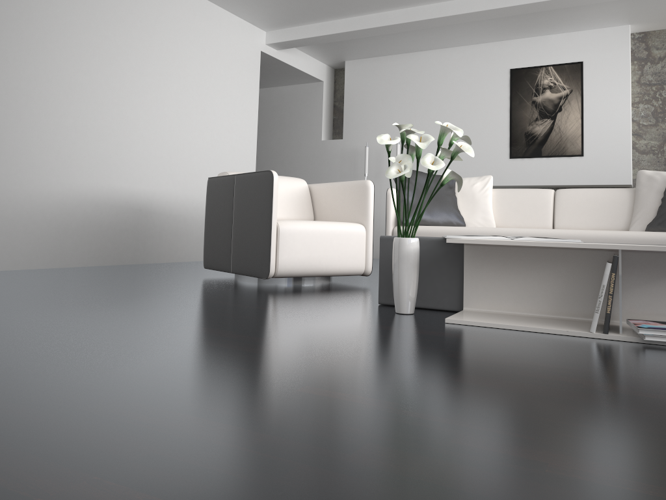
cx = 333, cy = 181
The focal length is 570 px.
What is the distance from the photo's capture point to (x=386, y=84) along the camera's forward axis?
7069mm

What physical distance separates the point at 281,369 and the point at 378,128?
19.2 ft

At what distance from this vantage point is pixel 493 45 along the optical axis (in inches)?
255

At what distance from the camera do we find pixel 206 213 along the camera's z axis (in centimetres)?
384

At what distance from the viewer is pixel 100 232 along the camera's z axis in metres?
4.41

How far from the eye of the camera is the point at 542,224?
4282 millimetres

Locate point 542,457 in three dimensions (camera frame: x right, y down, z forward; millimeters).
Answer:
(320, 421, 874)

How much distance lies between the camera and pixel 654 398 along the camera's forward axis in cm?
122

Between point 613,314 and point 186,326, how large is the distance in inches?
61.5

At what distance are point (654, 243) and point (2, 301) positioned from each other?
3.48 meters

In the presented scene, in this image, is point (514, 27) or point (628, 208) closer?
point (628, 208)

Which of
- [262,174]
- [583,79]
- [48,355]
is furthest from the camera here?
[583,79]

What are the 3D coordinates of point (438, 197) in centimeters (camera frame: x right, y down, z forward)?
(80, 13, 438)

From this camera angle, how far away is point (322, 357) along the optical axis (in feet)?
4.96

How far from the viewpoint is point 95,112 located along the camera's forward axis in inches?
173

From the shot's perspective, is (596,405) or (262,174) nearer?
(596,405)

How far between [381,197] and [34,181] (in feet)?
13.2

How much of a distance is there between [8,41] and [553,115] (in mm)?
5054

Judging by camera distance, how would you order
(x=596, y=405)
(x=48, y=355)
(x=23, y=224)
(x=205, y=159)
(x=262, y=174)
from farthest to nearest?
1. (x=205, y=159)
2. (x=23, y=224)
3. (x=262, y=174)
4. (x=48, y=355)
5. (x=596, y=405)

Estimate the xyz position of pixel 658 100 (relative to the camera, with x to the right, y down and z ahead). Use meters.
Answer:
(3.34, -0.83, 5.88)

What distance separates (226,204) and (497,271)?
1.86 m

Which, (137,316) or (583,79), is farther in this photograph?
(583,79)

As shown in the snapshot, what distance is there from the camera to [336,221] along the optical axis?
3849 millimetres
